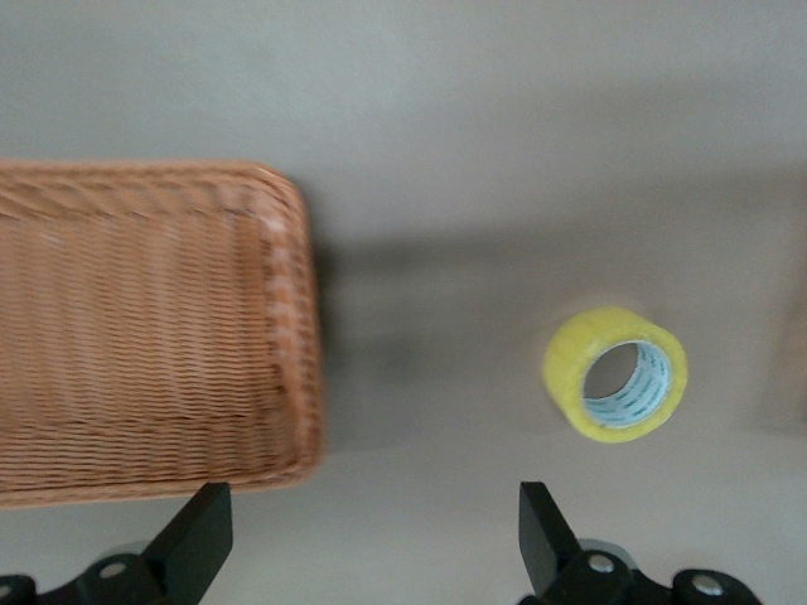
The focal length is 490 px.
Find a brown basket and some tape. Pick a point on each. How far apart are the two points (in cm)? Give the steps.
Brown basket: pixel (160, 345), depth ≈ 39.3 cm
Tape: pixel (632, 412), depth ≈ 44.2 cm
Offset in the image plane ≈ 40.9 cm
Depth offset = 44.2 − 39.3 = 4.9 cm
Total distance = √(offset in the image plane² + depth offset²) = √(40.9² + 4.9²) = 41.2 cm
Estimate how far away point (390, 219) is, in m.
0.39
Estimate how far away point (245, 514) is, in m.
0.46
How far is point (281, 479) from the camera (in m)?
0.37
